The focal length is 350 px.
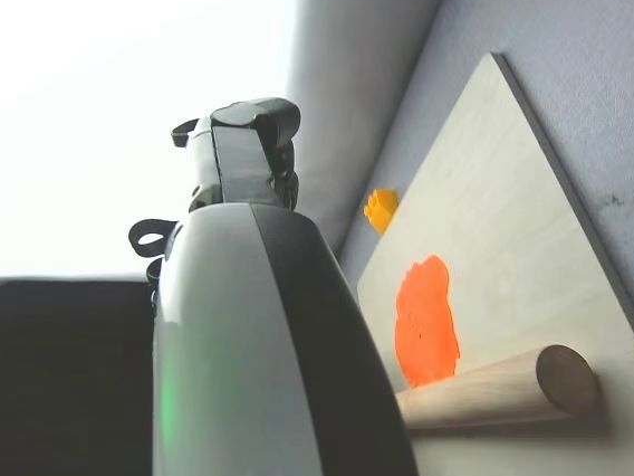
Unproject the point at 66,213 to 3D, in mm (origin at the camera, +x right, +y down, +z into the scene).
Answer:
(-314, -30, 434)

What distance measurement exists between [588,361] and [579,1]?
0.484ft

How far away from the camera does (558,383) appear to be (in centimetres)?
12.6

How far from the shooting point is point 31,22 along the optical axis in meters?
0.26

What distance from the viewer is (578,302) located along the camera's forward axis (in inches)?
5.47

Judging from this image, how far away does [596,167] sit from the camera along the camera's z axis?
13.9 cm

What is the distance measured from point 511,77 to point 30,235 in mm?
572

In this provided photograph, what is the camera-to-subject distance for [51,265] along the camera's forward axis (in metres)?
0.53

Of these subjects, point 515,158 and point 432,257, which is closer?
point 515,158

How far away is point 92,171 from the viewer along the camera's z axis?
37.9 centimetres

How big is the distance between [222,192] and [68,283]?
0.57 meters

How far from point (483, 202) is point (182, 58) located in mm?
256

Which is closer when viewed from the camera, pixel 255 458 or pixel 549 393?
pixel 255 458

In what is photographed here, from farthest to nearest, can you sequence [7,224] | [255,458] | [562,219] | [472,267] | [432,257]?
[7,224] → [432,257] → [472,267] → [562,219] → [255,458]

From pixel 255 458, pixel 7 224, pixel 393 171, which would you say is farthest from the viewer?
pixel 7 224

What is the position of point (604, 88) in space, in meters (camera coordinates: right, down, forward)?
(0.112, -0.058, 0.136)

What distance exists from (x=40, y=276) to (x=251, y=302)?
61.6 cm

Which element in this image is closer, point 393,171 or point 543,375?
point 543,375

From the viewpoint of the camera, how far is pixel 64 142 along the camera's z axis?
0.34 m

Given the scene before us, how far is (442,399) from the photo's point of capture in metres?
0.19

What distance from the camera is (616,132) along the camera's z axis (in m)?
0.13

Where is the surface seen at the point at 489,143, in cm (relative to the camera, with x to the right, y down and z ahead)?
(9.4, -5.1, 19.3)

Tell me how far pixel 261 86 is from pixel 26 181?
29.3cm
